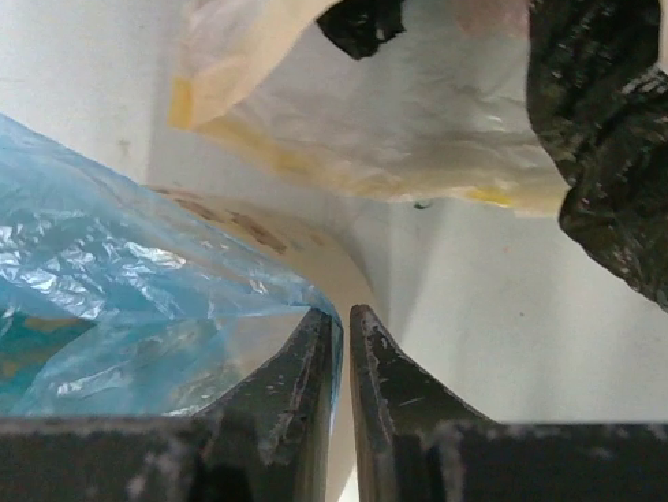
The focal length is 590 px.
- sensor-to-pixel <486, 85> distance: 387 mm.
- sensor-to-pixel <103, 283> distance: 200 mm.
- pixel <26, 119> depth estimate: 487 mm.
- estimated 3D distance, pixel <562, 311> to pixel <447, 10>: 210 mm.
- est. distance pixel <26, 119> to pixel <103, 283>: 357 mm.
